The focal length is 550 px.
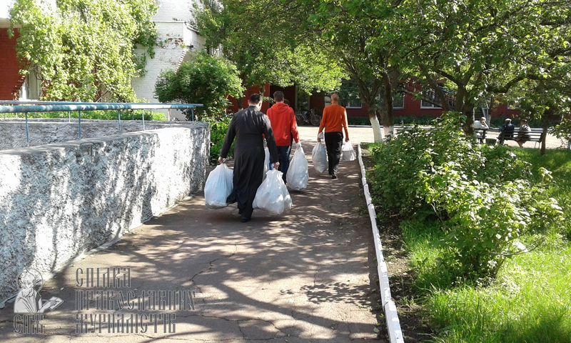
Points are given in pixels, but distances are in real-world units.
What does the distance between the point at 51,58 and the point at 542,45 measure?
1365cm

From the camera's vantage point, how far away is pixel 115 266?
18.5 ft

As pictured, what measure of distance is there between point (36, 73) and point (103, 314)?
49.5 ft

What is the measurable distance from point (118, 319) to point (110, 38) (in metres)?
16.8

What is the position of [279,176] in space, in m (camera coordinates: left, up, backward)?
(0.09, -0.08, -7.99)

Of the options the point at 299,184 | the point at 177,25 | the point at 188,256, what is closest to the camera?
the point at 188,256

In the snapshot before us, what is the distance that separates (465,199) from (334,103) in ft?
24.0

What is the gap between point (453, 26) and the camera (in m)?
7.75

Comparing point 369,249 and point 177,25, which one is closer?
point 369,249

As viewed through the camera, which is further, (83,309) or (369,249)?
(369,249)

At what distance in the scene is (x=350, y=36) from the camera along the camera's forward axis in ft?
36.4

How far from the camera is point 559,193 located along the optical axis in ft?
28.4

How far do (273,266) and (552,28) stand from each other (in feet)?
24.0

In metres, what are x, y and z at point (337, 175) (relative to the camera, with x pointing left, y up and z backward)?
(-1.18, -0.09, -12.58)

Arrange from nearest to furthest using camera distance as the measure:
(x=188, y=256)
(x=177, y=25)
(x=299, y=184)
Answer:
(x=188, y=256) → (x=299, y=184) → (x=177, y=25)

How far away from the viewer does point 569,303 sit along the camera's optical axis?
164 inches

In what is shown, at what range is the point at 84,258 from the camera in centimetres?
581

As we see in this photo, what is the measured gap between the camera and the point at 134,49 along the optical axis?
23.0m

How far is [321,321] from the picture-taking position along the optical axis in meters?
4.48

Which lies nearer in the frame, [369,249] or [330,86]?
[369,249]

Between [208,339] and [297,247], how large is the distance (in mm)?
2666

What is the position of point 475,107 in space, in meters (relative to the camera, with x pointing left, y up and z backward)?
(-3.82, 1.28, -11.11)

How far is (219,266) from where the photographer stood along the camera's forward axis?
584cm
